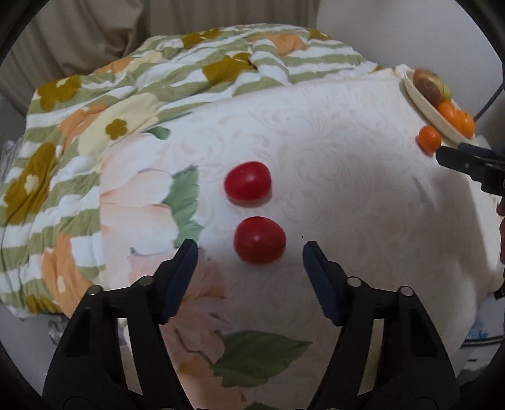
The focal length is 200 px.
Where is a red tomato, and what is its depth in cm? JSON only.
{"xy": [260, 239], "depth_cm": 11.3}
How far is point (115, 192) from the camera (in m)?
0.15
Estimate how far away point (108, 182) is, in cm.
15.7
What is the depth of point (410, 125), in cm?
20.0
